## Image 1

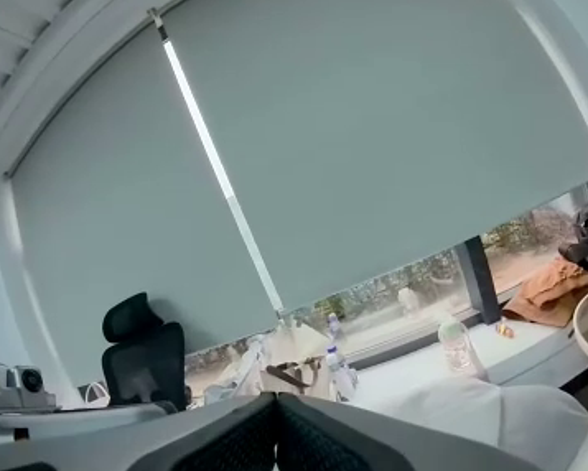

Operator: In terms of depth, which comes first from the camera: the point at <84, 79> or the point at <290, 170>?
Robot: the point at <290, 170>
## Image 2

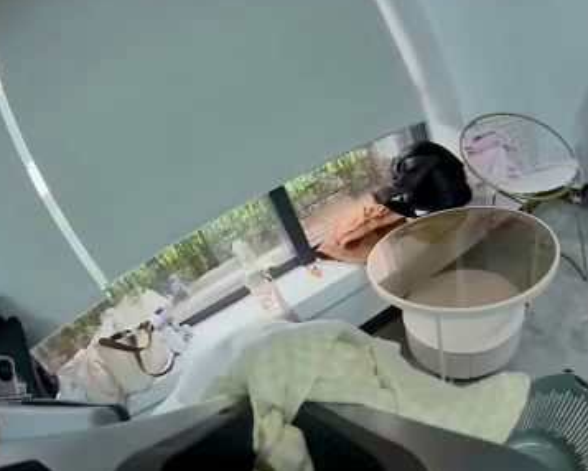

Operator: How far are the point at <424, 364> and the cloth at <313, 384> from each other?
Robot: 96.0 cm
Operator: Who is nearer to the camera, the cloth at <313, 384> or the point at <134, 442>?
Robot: the point at <134, 442>
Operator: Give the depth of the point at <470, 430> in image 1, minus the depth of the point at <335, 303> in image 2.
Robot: -52.1 cm
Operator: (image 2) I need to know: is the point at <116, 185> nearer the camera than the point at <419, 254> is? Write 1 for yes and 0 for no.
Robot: 1
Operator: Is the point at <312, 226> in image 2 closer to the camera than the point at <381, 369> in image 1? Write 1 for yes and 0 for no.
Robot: 0
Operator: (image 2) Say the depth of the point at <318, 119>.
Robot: 106.0 cm
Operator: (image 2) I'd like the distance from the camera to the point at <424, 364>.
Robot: 79.8 cm
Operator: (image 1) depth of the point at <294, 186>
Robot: 99.6 cm
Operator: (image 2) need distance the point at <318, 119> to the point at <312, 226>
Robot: 55.2 cm
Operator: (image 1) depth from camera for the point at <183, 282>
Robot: 105.6 cm
